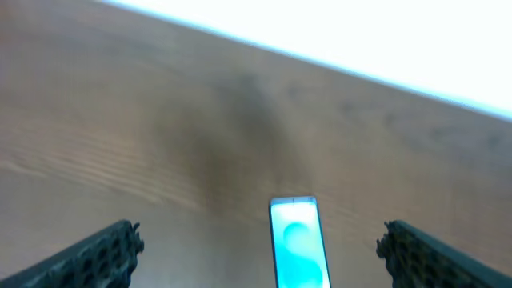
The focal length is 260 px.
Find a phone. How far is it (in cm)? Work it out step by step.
Location: (296, 227)
Opposite edges: (273, 245), (322, 241)
Size in the image = √((322 − 273)² + (245 − 241)²) = 49 px
True size ≈ 7.3 cm
Distance = focal length × true size ÷ size in the image = 260 × 7.3 ÷ 49 = 38.7 cm
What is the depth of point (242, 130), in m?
0.439
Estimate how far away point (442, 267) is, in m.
0.071
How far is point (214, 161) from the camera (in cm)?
40.5
